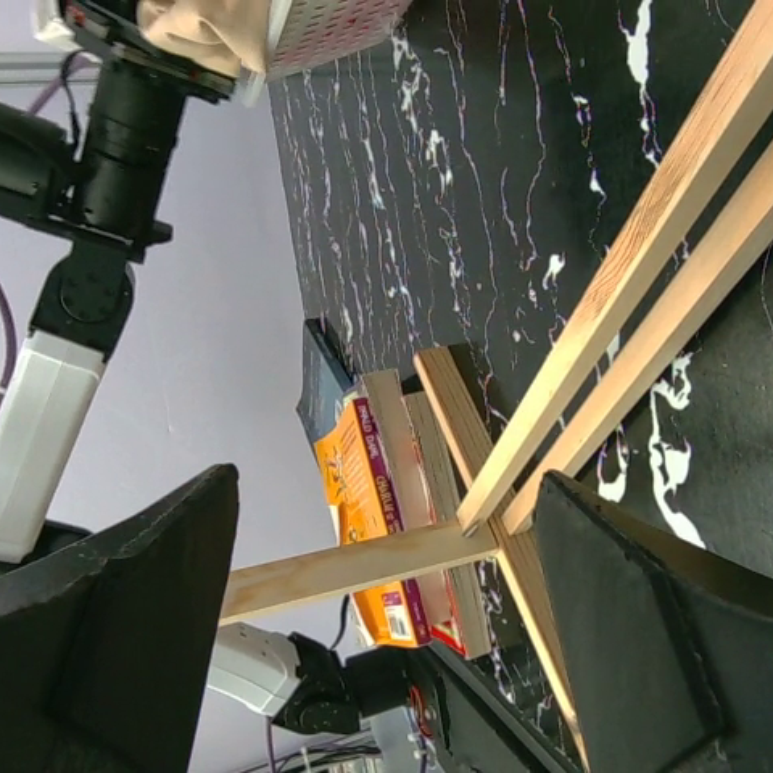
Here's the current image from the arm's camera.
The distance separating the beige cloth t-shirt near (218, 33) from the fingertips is 31.6 centimetres.
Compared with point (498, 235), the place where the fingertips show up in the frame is lower.
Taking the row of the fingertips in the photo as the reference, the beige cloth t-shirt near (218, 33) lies above it.
